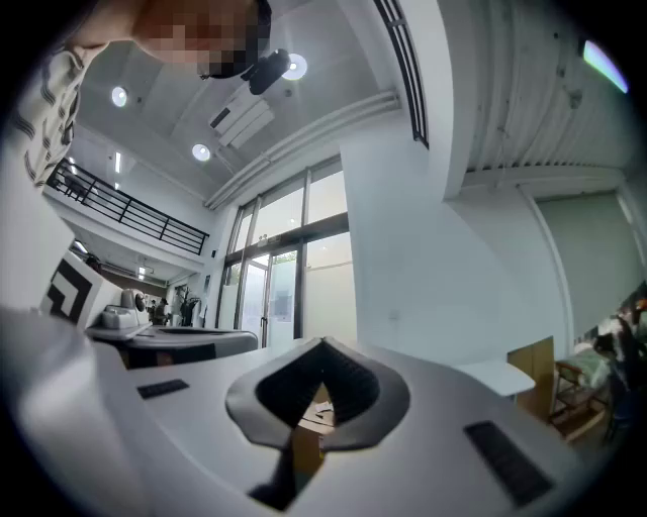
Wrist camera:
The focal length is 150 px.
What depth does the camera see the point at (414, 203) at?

Maybe 1.54m.

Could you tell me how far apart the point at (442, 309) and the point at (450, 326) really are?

Just about 0.17m.

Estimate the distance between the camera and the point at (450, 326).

Approximately 1.04m.

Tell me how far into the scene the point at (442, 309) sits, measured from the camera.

I'd say 1.12m.

